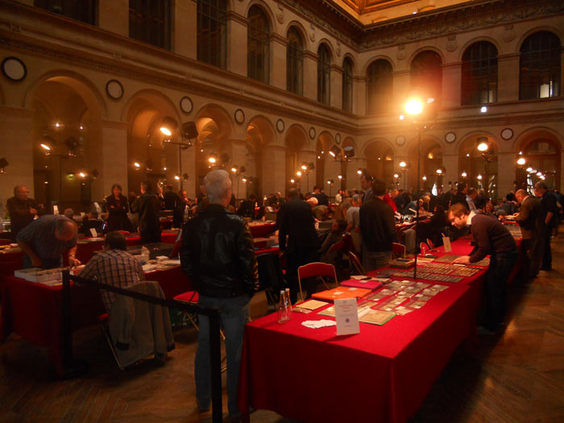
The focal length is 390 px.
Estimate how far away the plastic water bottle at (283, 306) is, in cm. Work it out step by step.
Endpoints: (282, 289), (283, 323)
Actual span ≈ 24.4 cm
Span in the image = √((283 − 282)² + (323 − 289)²) = 34 px
Distance from the camera = focal length × actual span ÷ span in the image = 390 × 24.4 ÷ 34 = 279.9 cm
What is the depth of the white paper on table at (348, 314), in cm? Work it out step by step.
Endpoints: (345, 298), (348, 335)
Actual span ≈ 24.1 cm
Span in the image = √((348 − 345)² + (335 − 298)²) = 37 px
Distance from the camera = focal length × actual span ÷ span in the image = 390 × 24.1 ÷ 37 = 254.0 cm
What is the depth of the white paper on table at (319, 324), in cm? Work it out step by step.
Endpoints: (301, 324), (336, 322)
Actual span ≈ 24.4 cm
Span in the image = √((336 − 301)² + (324 − 322)²) = 35 px
Distance from the camera = focal length × actual span ÷ span in the image = 390 × 24.4 ÷ 35 = 271.9 cm
